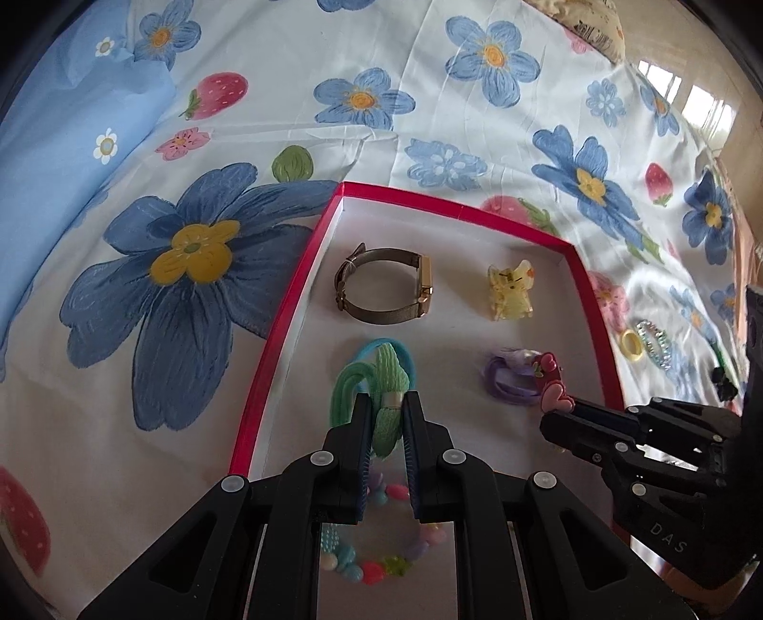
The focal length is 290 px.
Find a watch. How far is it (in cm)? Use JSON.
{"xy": [380, 317], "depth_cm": 17.0}
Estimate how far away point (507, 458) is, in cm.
14.4
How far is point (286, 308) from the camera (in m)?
0.143
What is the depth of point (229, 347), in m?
0.159
